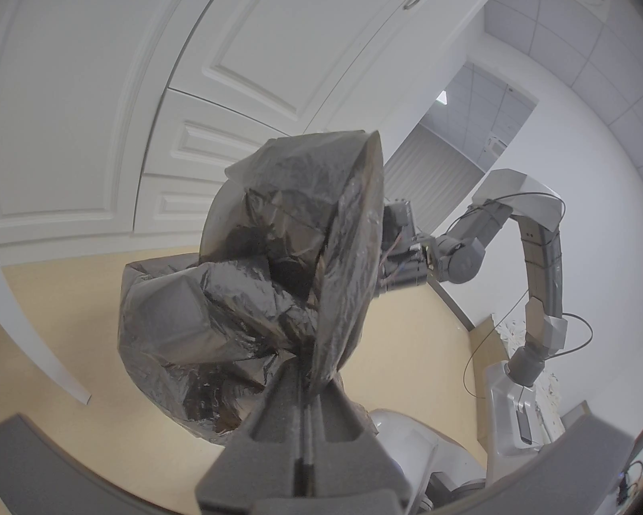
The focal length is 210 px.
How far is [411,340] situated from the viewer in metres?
1.073

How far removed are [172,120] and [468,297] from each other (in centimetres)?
263.2

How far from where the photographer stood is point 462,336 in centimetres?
172.4

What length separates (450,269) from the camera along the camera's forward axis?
25.9 centimetres

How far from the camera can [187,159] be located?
15.09 inches

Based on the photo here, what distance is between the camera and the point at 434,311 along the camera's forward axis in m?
1.653

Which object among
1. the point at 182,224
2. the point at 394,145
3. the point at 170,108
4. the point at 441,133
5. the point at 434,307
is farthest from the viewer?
the point at 441,133

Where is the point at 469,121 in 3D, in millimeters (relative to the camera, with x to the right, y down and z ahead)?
(3323, -2936, 3496)

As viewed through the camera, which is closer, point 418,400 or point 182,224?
point 182,224

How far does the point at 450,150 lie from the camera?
509.9 centimetres

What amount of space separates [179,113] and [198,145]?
90 mm

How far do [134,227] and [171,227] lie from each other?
107mm

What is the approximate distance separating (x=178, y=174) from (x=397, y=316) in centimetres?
122.1

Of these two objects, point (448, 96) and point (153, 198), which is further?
point (448, 96)

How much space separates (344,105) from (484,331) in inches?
89.69

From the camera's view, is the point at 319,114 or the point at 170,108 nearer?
the point at 170,108

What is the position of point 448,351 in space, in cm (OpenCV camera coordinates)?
(91.3, 66.5, 128.2)

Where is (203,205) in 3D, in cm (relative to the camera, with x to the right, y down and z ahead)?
(-33.5, -14.8, 52.3)

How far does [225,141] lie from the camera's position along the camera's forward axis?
41.6cm

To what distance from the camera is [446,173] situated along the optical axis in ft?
17.395

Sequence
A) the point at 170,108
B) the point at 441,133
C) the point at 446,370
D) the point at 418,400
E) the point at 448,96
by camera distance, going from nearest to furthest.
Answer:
the point at 170,108, the point at 418,400, the point at 446,370, the point at 448,96, the point at 441,133

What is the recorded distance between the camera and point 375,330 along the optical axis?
936 millimetres

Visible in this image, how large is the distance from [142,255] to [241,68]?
55.5cm
